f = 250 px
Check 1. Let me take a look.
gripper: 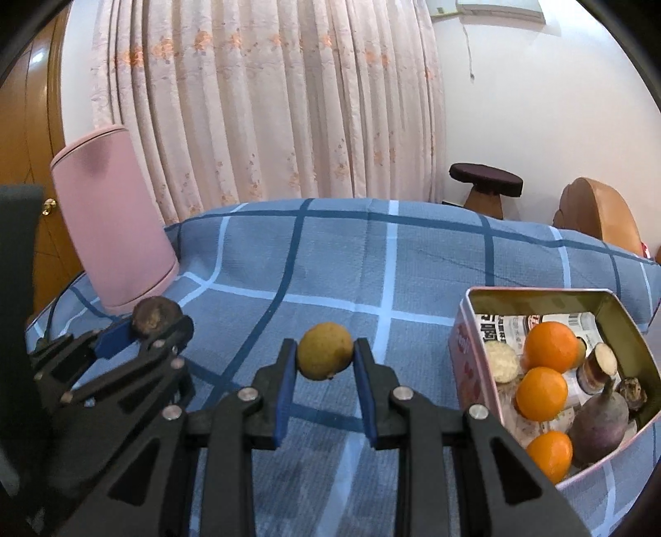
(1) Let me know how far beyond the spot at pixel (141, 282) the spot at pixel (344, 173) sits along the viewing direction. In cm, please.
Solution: Around 97.4 cm
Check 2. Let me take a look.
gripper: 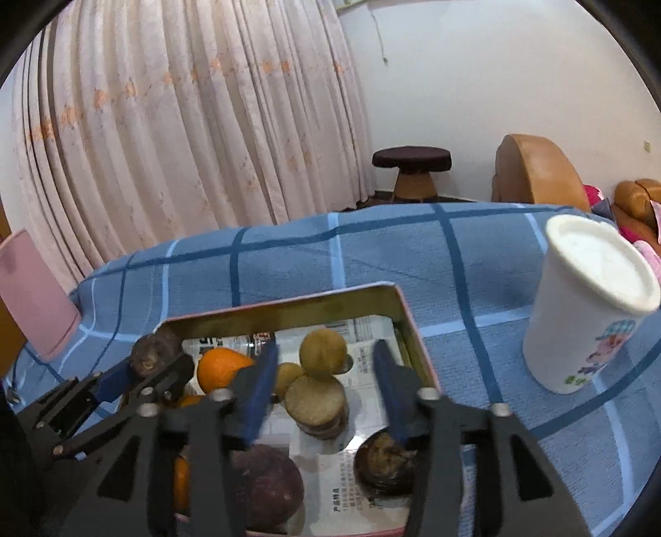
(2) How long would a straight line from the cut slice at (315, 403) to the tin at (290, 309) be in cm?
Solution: Around 7.9 cm
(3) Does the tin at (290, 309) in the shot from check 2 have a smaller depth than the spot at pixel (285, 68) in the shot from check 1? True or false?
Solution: True
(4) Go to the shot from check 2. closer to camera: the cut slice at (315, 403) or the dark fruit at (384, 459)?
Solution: The dark fruit
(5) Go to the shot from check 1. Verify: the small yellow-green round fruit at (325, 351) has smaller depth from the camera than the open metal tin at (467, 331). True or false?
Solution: True
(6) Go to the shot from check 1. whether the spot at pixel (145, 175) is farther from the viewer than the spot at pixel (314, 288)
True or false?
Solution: True
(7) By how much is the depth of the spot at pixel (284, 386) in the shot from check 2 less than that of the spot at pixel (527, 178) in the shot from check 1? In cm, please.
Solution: 139.4 cm
